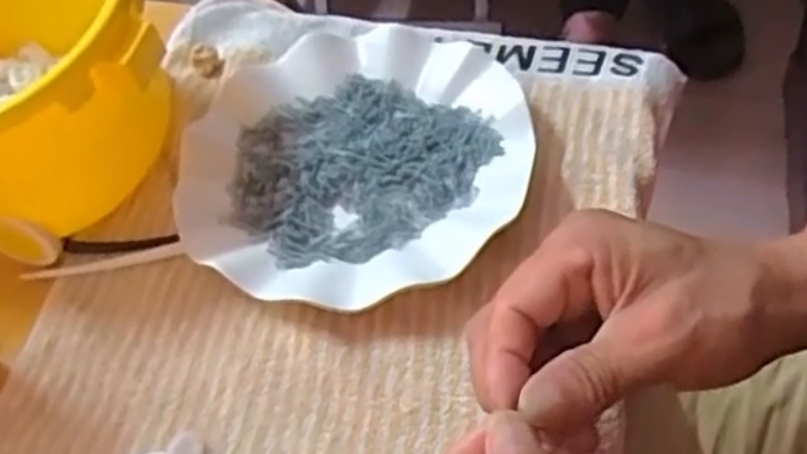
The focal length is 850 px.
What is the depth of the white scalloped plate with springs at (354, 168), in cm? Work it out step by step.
Edges: (178, 168), (532, 168)
Real size ≈ 18.6 cm
Size in pixels = 532 - 178 = 354 px
Distance from the camera = focal length * real size / size in pixels = 850 * 18.6 / 354 = 44.7 cm
